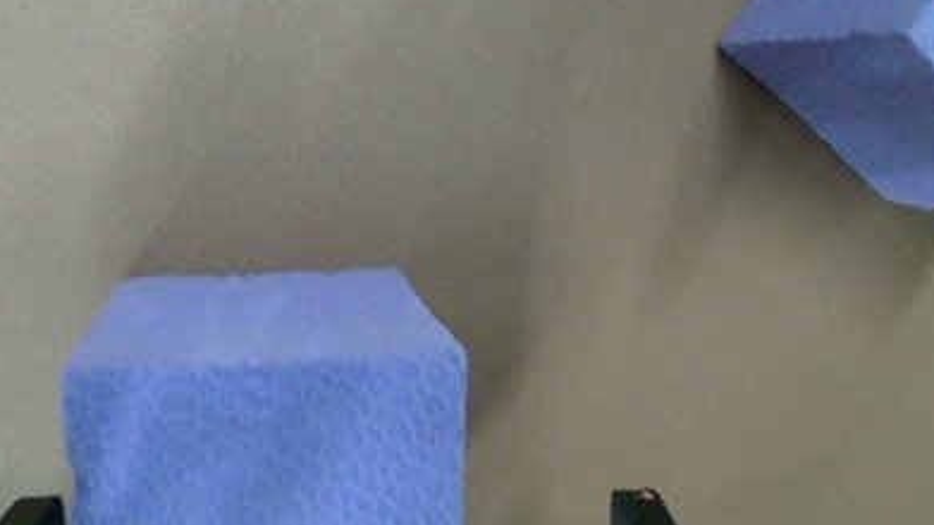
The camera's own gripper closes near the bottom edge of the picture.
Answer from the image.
Tell the distance of the fingers tips to the blue-purple block @ x=266, y=423. Reply in plain English.
It's 1.6 in.
